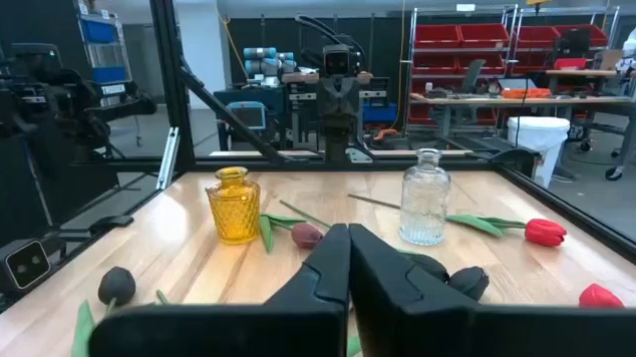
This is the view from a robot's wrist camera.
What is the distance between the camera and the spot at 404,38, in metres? Somewhere near 4.041 metres.
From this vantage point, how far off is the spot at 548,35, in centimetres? I'd say 371.7 centimetres.
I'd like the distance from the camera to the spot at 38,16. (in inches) Close to 85.7 inches.
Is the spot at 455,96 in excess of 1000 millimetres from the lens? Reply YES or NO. YES
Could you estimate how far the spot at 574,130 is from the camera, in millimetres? I'd estimate 3632 millimetres.
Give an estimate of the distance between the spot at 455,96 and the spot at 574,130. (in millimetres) roughly 1727 millimetres
